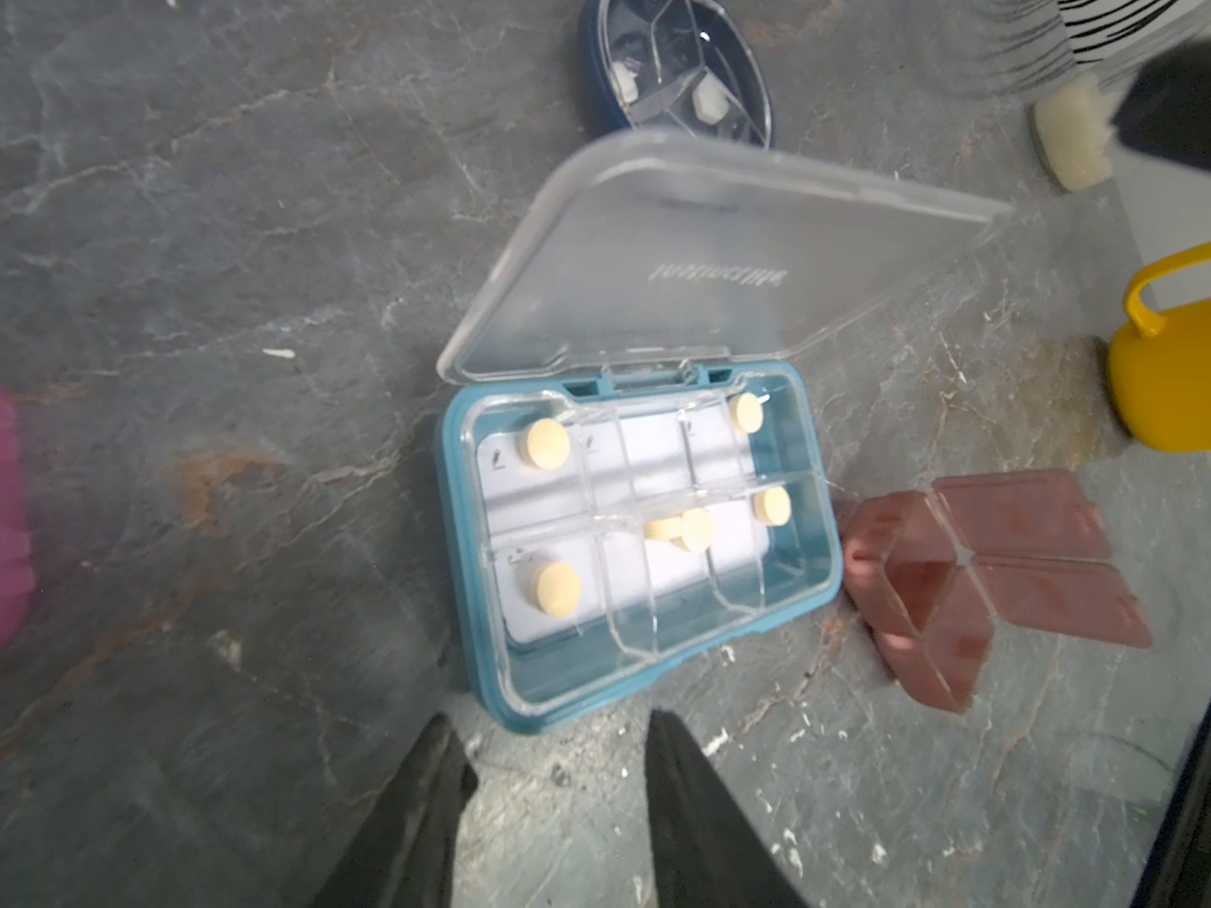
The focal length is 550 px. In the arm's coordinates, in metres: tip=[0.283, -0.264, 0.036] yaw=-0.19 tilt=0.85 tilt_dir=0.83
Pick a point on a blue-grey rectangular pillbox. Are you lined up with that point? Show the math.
Blue-grey rectangular pillbox: pixel (638, 534)
Going straight down, the gripper lands at: (518, 716)
Offset right in the image ≈ 0.040 m
Offset up in the image ≈ 0.032 m
Image right, in the arm's axes = (cos(yaw), sin(yaw)) = (cos(-0.19), sin(-0.19)) = (0.982, -0.189)
Image up, in the arm's axes = (-sin(yaw), cos(yaw)) = (0.189, 0.982)
Move = offset right * image right + offset up * image up = 0.040 * (0.982, -0.189) + 0.032 * (0.189, 0.982) = (0.045, 0.024) m
Goal = tip + move = (0.283, -0.264) + (0.045, 0.024) = (0.328, -0.240) m
Length of the move = sqrt(0.045^2 + 0.024^2) = 0.051 m
Lined up (within 0.02 m)? 0.051 >= 0.02, so no
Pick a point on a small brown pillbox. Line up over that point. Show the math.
Small brown pillbox: pixel (990, 577)
Going straight down, the gripper lands at: (518, 716)
Offset right in the image ≈ 0.169 m
Offset up in the image ≈ 0.020 m
Image right, in the arm's axes = (cos(yaw), sin(yaw)) = (cos(-0.19), sin(-0.19)) = (0.982, -0.189)
Image up, in the arm's axes = (-sin(yaw), cos(yaw)) = (0.189, 0.982)
Move = offset right * image right + offset up * image up = 0.169 * (0.982, -0.189) + 0.020 * (0.189, 0.982) = (0.170, -0.012) m
Goal = tip + move = (0.283, -0.264) + (0.170, -0.012) = (0.453, -0.276) m
Length of the move = sqrt(0.170^2 + (-0.012)^2) = 0.170 m
Lined up already (within 0.02 m)? 0.170 >= 0.02, so no
